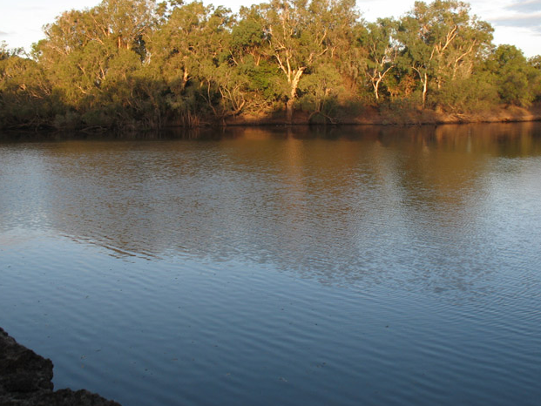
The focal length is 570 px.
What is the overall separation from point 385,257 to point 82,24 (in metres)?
57.8

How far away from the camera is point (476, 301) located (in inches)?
383

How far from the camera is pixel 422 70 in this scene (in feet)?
207

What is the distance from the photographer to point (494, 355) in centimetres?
766

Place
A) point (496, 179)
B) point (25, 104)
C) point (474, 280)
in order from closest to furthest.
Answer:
point (474, 280) < point (496, 179) < point (25, 104)

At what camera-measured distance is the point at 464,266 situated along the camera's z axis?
1172cm

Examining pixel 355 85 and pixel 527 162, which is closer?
pixel 527 162

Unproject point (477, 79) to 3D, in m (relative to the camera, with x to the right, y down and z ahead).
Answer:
(24.64, -14.65, 66.36)

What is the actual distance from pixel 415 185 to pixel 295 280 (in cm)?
1260

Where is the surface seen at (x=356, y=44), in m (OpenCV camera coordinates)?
(10.00, -18.32, 64.90)

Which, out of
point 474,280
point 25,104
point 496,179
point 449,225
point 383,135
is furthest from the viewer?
point 25,104

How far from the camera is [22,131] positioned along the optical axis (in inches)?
2372

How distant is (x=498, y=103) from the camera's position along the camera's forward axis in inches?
2720

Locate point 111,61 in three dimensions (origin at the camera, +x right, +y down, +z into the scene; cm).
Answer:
(-1573, -1406, 5615)

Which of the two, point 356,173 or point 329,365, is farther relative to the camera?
point 356,173

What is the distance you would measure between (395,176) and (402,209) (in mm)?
7343

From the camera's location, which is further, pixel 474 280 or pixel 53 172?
pixel 53 172

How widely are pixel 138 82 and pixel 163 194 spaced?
38.4m

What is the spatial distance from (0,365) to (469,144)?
38.4 metres

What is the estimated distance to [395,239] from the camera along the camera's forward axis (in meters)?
14.0

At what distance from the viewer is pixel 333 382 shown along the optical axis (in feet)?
23.0

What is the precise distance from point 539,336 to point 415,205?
1020cm

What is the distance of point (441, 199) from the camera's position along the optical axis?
19196 mm
